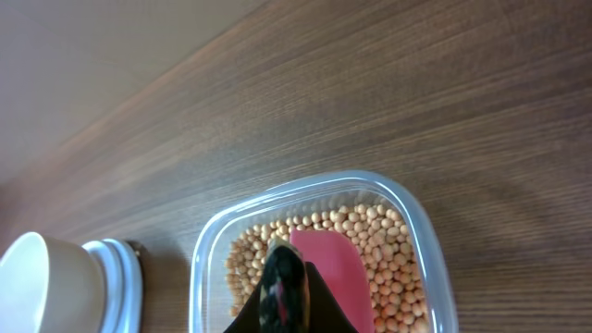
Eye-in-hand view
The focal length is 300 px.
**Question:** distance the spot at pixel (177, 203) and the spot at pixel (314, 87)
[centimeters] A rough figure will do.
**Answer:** 21cm

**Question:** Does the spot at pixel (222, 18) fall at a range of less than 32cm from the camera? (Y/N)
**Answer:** N

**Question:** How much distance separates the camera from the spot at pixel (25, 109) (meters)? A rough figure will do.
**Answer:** 0.53m

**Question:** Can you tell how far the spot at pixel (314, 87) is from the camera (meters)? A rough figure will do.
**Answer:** 0.30m

